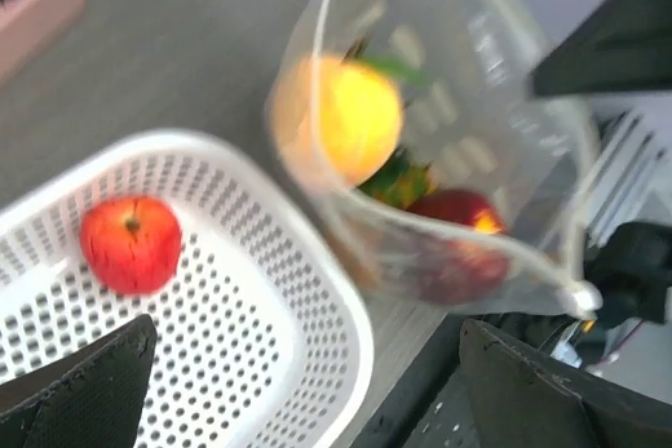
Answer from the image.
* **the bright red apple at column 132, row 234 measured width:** 6cm
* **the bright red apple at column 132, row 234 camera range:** 33cm
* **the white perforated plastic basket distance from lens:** 41cm
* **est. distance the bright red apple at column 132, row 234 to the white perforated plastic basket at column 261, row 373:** 16cm
